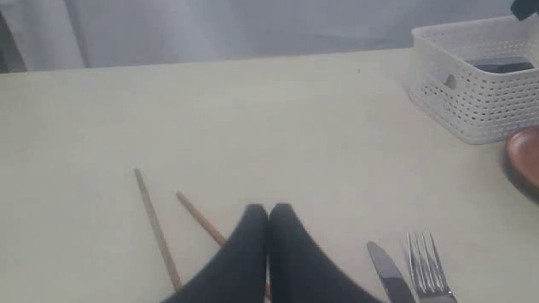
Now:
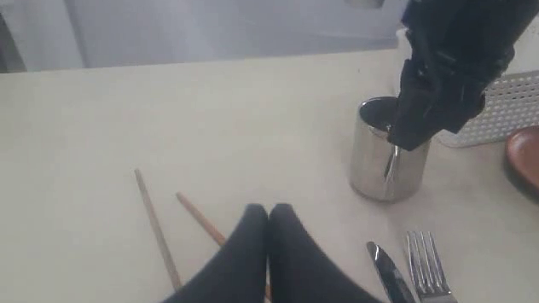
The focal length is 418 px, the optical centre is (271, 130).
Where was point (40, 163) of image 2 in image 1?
[40, 163]
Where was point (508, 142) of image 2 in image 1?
[509, 142]
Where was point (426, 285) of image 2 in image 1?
[426, 285]
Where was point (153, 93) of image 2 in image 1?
[154, 93]
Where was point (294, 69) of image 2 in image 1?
[295, 68]
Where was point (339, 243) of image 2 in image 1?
[340, 243]
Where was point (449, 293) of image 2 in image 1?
[449, 293]
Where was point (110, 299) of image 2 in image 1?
[110, 299]
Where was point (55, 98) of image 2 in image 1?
[55, 98]
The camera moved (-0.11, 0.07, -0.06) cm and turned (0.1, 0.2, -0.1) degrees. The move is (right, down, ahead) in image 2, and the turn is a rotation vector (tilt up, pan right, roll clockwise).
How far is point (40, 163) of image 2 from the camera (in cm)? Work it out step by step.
In image 1: (40, 163)
Lens distortion: small
Corrected for the turn = (40, 163) rotated by (-0.1, -0.2, 0.1) degrees = (38, 163)
Parallax in x = 38 - 40 = -2 px, too small to triangulate
Depth ~ 44.8 cm
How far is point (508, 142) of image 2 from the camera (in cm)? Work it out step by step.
In image 1: (509, 142)
Lens distortion: small
Corrected for the turn = (509, 142) rotated by (-0.1, -0.2, 0.1) degrees = (507, 143)
Parallax in x = 507 - 508 = -1 px, too small to triangulate
Depth ~ 44.7 cm
